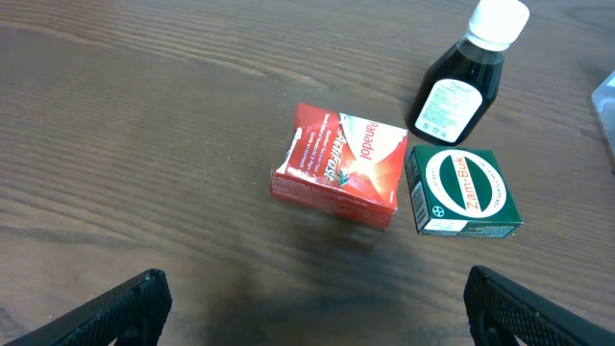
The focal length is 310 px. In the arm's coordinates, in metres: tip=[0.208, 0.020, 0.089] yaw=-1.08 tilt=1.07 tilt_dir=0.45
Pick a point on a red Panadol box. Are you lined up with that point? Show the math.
Red Panadol box: at (338, 173)
Going straight down, the gripper lands at: (291, 334)
Gap right in the image: about 0.025 m
Gap up in the image: about 0.092 m
Image right, in the arm's axes = (cos(yaw), sin(yaw)) = (cos(-1.08), sin(-1.08)) = (0.471, -0.882)
Image up, in the arm's axes = (-sin(yaw), cos(yaw)) = (0.882, 0.471)
Move = gap right * image right + gap up * image up = 0.025 * (0.471, -0.882) + 0.092 * (0.882, 0.471) = (0.093, 0.021) m
Target = tip + move = (0.208, 0.020) + (0.093, 0.021) = (0.301, 0.041) m
Distance to move = sqrt(0.093^2 + 0.021^2) = 0.095 m
Lined up (within 0.02 m)? 0.095 >= 0.02, so no
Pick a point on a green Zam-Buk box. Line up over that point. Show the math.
Green Zam-Buk box: at (464, 207)
Going straight down, the gripper lands at: (291, 334)
Gap right in the image: about 0.110 m
Gap up in the image: about 0.075 m
Image right, in the arm's axes = (cos(yaw), sin(yaw)) = (cos(-1.08), sin(-1.08)) = (0.471, -0.882)
Image up, in the arm's axes = (-sin(yaw), cos(yaw)) = (0.882, 0.471)
Move = gap right * image right + gap up * image up = 0.110 * (0.471, -0.882) + 0.075 * (0.882, 0.471) = (0.118, -0.062) m
Target = tip + move = (0.208, 0.020) + (0.118, -0.062) = (0.326, -0.042) m
Distance to move = sqrt(0.118^2 + (-0.062)^2) = 0.133 m
Lined up before the move (within 0.02 m)? 0.133 >= 0.02, so no
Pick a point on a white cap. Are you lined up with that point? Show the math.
White cap: at (501, 15)
Going straight down, the gripper lands at: (291, 334)
Gap right in the image: about 0.114 m
Gap up in the image: about 0.158 m
Image right, in the arm's axes = (cos(yaw), sin(yaw)) = (cos(-1.08), sin(-1.08)) = (0.471, -0.882)
Image up, in the arm's axes = (-sin(yaw), cos(yaw)) = (0.882, 0.471)
Move = gap right * image right + gap up * image up = 0.114 * (0.471, -0.882) + 0.158 * (0.882, 0.471) = (0.193, -0.026) m
Target = tip + move = (0.208, 0.020) + (0.193, -0.026) = (0.401, -0.006) m
Distance to move = sqrt(0.193^2 + (-0.026)^2) = 0.195 m
Lined up (within 0.02 m)? 0.195 >= 0.02, so no
